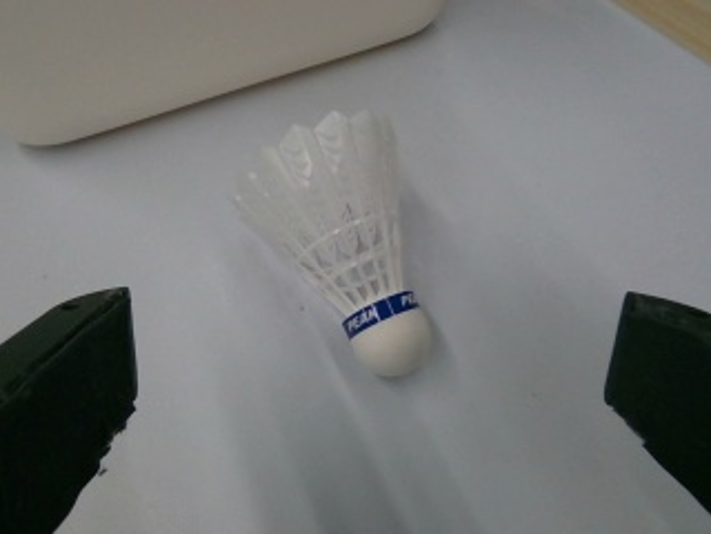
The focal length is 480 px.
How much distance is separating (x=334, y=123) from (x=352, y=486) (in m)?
0.112

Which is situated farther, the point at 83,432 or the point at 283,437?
the point at 283,437

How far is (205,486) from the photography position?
5.71 inches

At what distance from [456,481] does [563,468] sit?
0.106 ft

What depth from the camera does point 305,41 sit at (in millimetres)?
229

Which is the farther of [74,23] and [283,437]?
[74,23]

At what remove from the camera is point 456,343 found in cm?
17.1

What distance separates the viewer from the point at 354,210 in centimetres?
15.2

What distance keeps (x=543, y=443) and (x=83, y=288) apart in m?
0.174

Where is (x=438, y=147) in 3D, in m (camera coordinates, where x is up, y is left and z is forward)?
(0.054, -0.037, 0.223)

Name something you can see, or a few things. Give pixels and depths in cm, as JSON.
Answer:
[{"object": "shuttlecock", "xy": [345, 250], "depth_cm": 15.3}]

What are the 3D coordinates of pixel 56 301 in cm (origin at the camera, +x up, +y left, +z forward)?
(-1.3, 11.7, 18.0)

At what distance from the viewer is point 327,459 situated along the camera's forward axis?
0.491 ft

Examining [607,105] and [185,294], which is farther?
[607,105]

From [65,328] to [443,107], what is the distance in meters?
0.211

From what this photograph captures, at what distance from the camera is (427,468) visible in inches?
5.85

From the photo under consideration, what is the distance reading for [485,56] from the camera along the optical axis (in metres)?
0.258

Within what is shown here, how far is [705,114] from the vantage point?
0.231m
